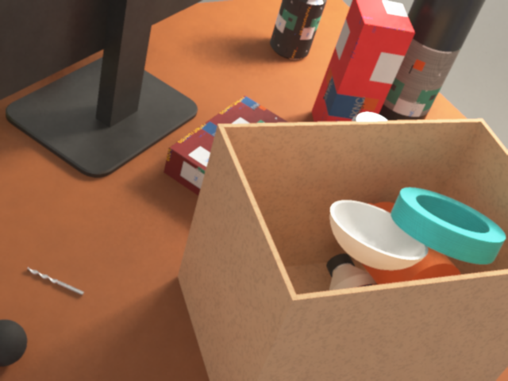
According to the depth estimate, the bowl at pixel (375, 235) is 711 mm from the camera.
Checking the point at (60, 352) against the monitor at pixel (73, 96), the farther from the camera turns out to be the monitor at pixel (73, 96).
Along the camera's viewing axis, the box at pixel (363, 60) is 954 mm out.
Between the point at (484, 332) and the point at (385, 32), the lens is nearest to the point at (484, 332).
